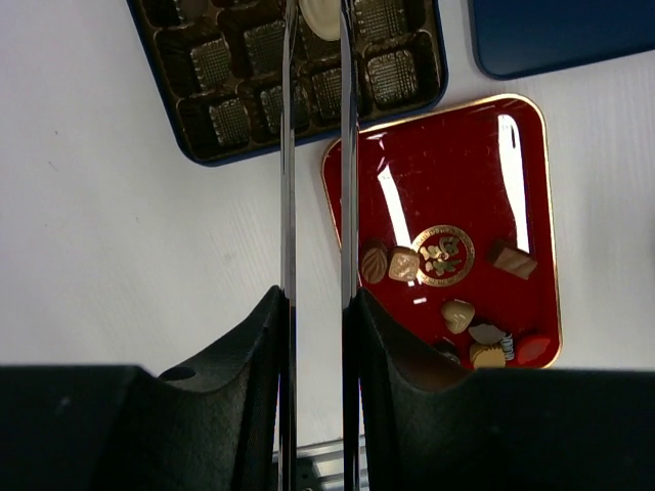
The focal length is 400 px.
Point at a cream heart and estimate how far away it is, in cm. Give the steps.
Pixel: (457, 312)
Edge pixels: (441, 308), (470, 323)
Span in the image = √((470 - 441)² + (323 - 308)²) = 33 px
Physical span ≈ 2.8 cm
Distance from the camera = focal length × physical span / span in the image = 400 × 2.8 / 33 = 33.9 cm
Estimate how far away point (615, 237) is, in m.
0.330
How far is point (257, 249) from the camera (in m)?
0.351
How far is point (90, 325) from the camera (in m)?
0.387
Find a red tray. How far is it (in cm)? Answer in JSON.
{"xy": [431, 173], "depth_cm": 32.1}
